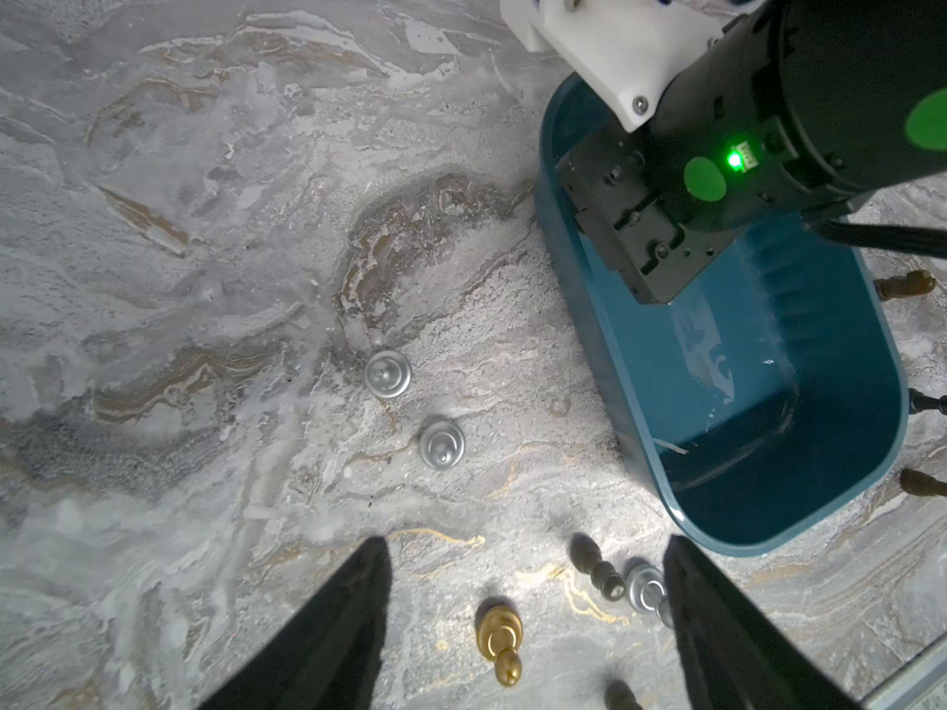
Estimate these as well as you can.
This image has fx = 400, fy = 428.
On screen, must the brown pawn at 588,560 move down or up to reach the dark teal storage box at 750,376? up
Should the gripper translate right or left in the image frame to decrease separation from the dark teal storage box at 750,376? right
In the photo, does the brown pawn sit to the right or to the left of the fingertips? right
